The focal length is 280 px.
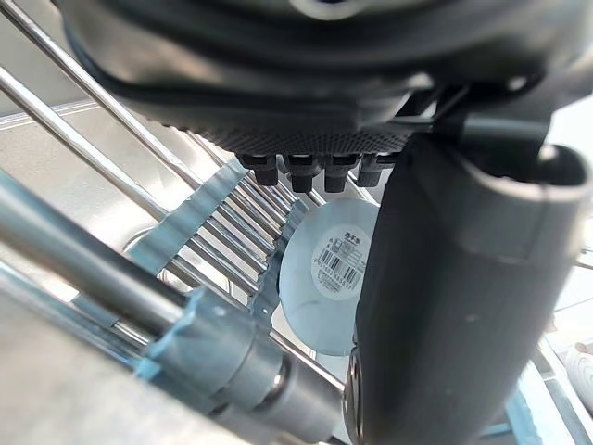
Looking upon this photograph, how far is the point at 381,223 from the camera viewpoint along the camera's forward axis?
0.199ft

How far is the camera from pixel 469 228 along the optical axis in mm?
43

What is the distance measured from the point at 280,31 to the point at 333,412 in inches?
3.03

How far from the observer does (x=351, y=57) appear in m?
0.04

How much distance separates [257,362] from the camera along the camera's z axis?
0.213ft

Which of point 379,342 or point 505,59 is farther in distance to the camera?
point 379,342

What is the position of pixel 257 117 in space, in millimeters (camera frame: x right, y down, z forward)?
(-11, -24, 56)

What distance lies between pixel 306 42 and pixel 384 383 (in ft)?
0.23

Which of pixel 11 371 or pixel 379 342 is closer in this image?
pixel 11 371

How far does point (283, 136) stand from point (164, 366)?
0.05 metres

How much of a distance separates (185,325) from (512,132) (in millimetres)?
62

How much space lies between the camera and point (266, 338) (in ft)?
0.21

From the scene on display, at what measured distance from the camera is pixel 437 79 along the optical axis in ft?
0.15

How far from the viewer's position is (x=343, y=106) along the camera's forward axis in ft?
0.17

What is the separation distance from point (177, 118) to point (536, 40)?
63 mm

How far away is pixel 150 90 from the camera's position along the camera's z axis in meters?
0.05

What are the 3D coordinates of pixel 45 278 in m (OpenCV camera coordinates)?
(-0.098, 0.017, 0.100)

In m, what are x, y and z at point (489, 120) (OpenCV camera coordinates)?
(0.028, -0.018, 0.043)

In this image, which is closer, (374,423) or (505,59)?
(505,59)

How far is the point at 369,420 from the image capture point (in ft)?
0.23
